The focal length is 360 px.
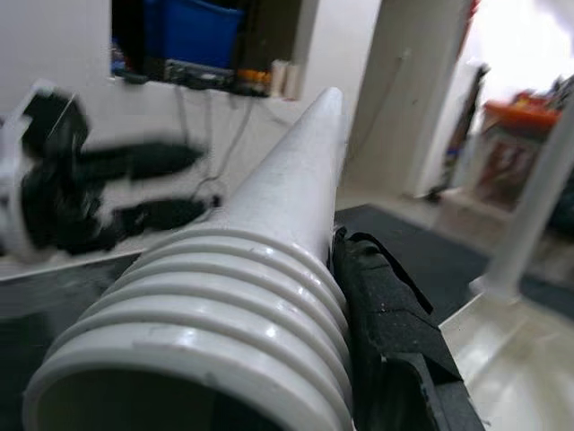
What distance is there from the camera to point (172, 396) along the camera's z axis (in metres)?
0.08

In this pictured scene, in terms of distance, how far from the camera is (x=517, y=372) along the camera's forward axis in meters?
0.36

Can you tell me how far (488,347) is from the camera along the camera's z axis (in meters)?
0.39

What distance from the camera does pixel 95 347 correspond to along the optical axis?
5.9cm

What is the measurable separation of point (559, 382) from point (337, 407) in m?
0.42

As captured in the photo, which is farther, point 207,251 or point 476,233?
point 476,233

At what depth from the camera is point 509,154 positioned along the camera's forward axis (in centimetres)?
96.4

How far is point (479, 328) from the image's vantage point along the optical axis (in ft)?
1.36

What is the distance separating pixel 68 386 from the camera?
6.6 centimetres

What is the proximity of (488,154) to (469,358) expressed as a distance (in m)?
0.80

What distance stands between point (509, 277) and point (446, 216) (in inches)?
25.33

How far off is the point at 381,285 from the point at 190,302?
0.04 m

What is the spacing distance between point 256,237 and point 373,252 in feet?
0.10

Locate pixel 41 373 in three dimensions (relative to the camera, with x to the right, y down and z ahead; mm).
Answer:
(-41, 27, 61)

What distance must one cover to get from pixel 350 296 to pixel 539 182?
1.450 feet

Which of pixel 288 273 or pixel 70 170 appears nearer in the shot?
pixel 288 273

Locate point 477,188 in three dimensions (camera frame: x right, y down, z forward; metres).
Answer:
(0.539, -0.069, 1.031)

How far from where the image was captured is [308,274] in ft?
0.23

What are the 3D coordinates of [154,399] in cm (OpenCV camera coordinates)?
(-2.9, 4.0, 7.8)

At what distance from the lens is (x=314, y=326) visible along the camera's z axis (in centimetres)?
6.7

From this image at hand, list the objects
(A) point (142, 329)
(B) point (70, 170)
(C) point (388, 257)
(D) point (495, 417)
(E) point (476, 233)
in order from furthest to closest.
(E) point (476, 233), (D) point (495, 417), (B) point (70, 170), (C) point (388, 257), (A) point (142, 329)

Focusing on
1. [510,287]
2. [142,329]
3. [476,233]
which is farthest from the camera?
[476,233]

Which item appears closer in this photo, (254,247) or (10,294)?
(254,247)
